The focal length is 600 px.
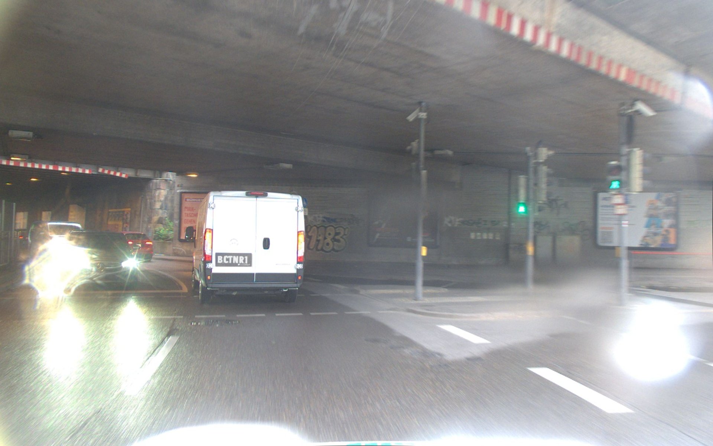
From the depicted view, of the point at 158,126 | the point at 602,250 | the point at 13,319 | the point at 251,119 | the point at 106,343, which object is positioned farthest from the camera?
the point at 602,250

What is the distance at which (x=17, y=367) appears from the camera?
6454 millimetres

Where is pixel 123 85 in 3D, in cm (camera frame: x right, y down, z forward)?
(-524, -280, 1316)

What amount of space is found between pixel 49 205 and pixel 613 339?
53.1 metres

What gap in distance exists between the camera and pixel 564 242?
29842 millimetres

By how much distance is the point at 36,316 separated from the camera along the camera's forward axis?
10489mm

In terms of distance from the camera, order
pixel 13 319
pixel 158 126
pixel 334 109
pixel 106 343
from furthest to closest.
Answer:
pixel 158 126
pixel 334 109
pixel 13 319
pixel 106 343

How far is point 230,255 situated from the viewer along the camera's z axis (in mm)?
11319

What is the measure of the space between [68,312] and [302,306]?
14.0 ft

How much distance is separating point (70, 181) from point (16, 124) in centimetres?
2400

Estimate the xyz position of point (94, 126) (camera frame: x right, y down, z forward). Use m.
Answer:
(-8.67, -2.88, 19.43)

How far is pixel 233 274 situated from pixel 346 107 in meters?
5.28

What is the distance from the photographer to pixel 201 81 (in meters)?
12.6

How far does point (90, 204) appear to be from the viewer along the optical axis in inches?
1771

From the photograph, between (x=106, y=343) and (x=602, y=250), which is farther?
(x=602, y=250)

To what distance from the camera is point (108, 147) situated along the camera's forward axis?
73.8 feet

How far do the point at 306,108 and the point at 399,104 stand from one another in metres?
2.39

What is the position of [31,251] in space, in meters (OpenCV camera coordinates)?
(-16.85, 1.53, 30.57)

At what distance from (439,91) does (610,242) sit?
20.5 meters

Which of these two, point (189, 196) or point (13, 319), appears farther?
point (189, 196)

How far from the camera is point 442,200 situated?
31.6 meters

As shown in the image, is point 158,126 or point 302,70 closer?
point 302,70

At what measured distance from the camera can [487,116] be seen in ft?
49.0
